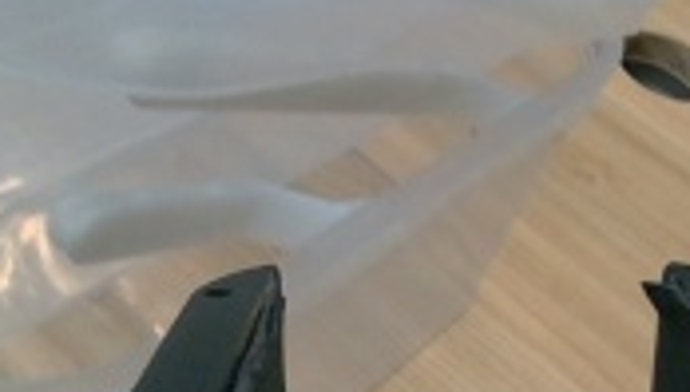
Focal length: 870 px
Q1. farther from camera: the point at 588,207 or the point at 612,89?
A1. The point at 612,89

Q2. What's the camera's distance to the point at 632,227, in centimeters? A rough figure will do.
A2. Roughly 31 centimetres

Q3. How much farther than the point at 624,192 is the point at 680,69 from the camera, in centimeters? A rough figure will do.
A3. Roughly 7 centimetres

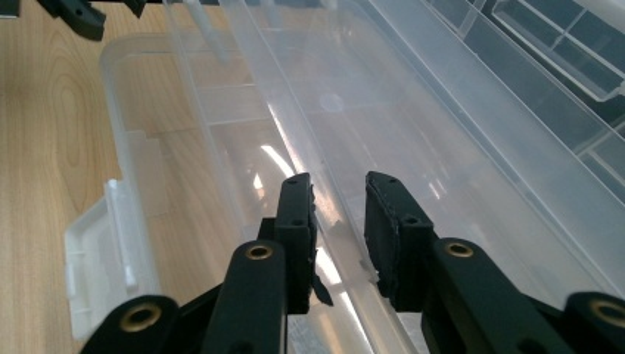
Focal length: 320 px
Q4. farther from camera: the point at 128,335 or the point at 64,68?
A4. The point at 64,68

Q5. What's the camera's distance to the point at 170,148, in centimeters? A rough figure will do.
A5. Roughly 31 centimetres

Q6. How much farther than the point at 440,270 is the point at 159,87 from the camera, in centimeters? A rough figure will do.
A6. Roughly 29 centimetres

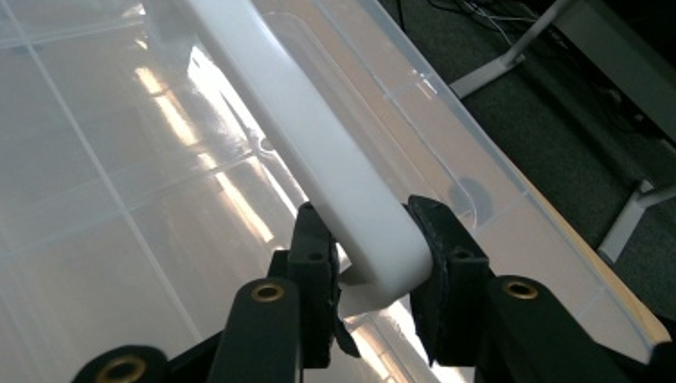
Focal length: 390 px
Q7. farther from camera: the point at 0,196 or the point at 396,169?
A7. The point at 396,169

Q8. What's the camera's distance to the point at 187,288, in centimeters? A rough figure will do.
A8. Roughly 26 centimetres

Q9. How much farther than the point at 349,105 is the point at 653,241 from the camera, in centimeters? A rough figure will do.
A9. Roughly 109 centimetres

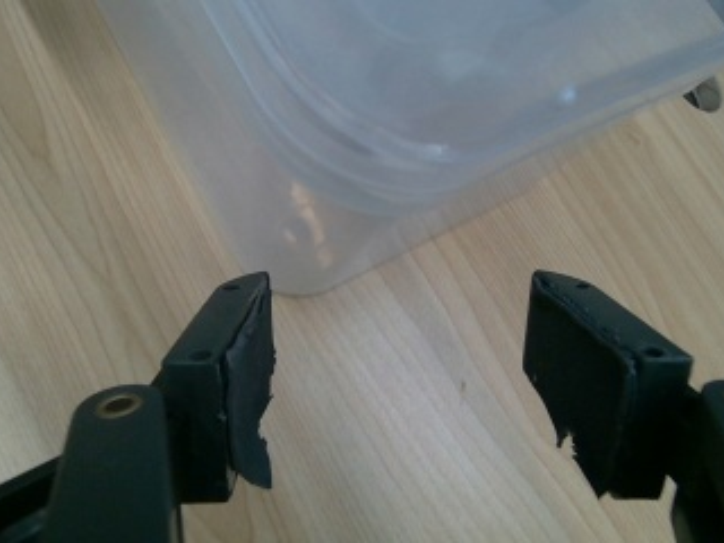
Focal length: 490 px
Q10. farther from camera: the point at 668,392 or the point at 419,485?
A10. The point at 419,485

Q11. What's the camera's distance to the point at 584,444, in centimeters? A rough figure will do.
A11. Roughly 8 centimetres

Q12. How much farther than the point at 602,392 is the point at 10,302 from the camera, in centimeters? A rough figure will do.
A12. Roughly 9 centimetres

